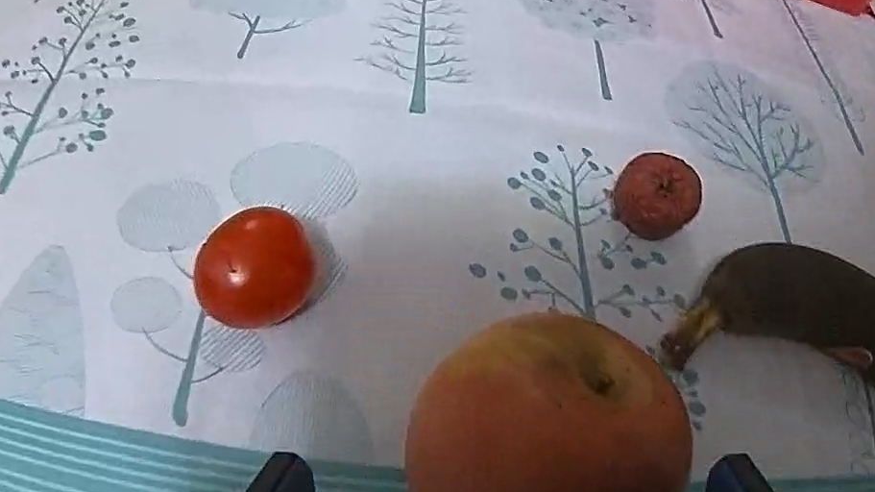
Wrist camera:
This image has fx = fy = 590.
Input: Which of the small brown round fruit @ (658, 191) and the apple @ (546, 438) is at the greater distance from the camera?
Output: small brown round fruit
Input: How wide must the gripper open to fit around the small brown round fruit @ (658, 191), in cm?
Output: 2.9
